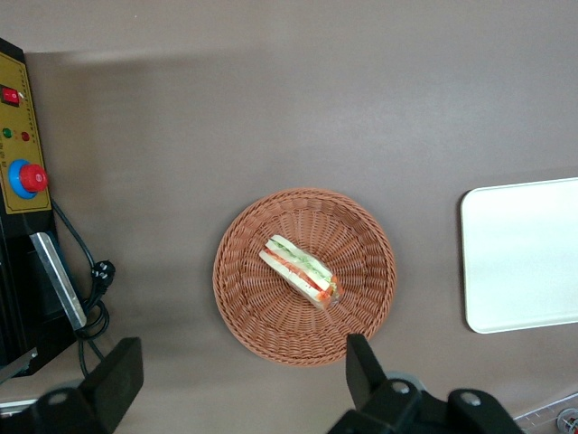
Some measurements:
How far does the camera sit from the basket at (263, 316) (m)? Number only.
0.607
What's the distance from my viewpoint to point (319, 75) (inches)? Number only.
23.0
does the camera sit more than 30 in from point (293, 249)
No.
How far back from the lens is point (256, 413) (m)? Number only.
0.640
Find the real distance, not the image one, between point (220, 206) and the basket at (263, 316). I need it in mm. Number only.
204
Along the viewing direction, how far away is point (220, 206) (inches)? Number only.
23.6
